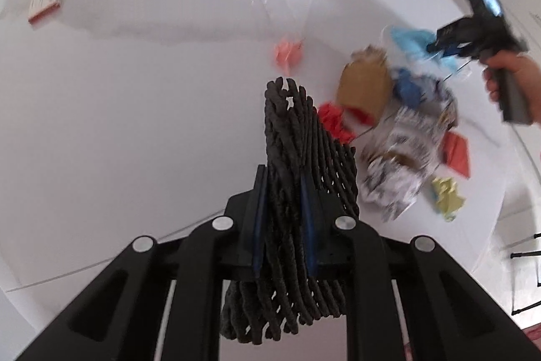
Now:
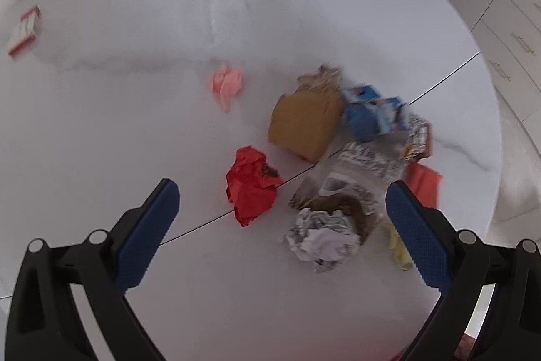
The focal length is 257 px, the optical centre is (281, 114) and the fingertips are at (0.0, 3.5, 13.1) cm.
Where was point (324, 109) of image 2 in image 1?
[383, 78]
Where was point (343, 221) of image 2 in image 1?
[408, 170]
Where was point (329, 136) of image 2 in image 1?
[384, 103]
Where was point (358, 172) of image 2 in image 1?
[413, 131]
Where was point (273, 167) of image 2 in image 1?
[347, 124]
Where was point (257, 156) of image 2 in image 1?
[338, 112]
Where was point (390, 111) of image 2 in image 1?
[432, 84]
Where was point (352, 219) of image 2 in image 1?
[412, 170]
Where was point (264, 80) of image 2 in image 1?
[320, 54]
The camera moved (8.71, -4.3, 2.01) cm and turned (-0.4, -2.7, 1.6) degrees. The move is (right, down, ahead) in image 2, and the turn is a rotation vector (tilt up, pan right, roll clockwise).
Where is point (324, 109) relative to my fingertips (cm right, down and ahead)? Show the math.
Match in image 1: (383, 78)
Lens distortion: too large to triangulate
Estimated depth ≈ 25.0 cm
Right of the camera = (x − centre x) × depth / focal length = (324 − 281) × 25.0 / 257 = 4.2 cm
Down from the camera = (y − centre y) × depth / focal length = (109 − 114) × 25.0 / 257 = -0.5 cm
From the fingertips = (right, down, depth) − fingertips = (4.2, -0.5, 25.0) − (0.0, 3.5, 13.1) = (4.2, -4.0, 11.9) cm
Between the fingers? no
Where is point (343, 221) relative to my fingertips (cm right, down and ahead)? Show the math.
Match in image 1: (408, 170)
Lens distortion: too large to triangulate
Estimated depth ≈ 21.7 cm
Right of the camera ≈ 5.8 cm
Down from the camera ≈ 9.8 cm
From the fingertips = (right, down, depth) − fingertips = (5.8, 9.8, 21.7) − (0.0, 3.5, 13.1) = (5.8, 6.3, 8.6) cm
Between the fingers? no
